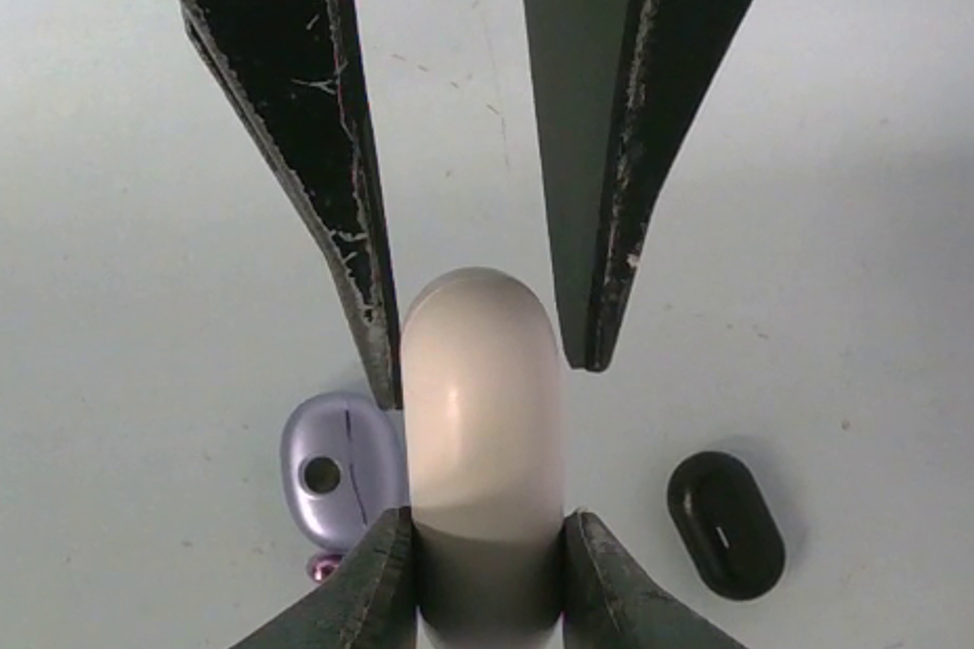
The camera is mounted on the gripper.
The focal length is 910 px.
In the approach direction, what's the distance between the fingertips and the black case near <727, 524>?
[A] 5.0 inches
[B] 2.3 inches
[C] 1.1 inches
[A] 5.0 inches
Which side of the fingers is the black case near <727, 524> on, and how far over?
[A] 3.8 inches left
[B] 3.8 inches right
[B] 3.8 inches right
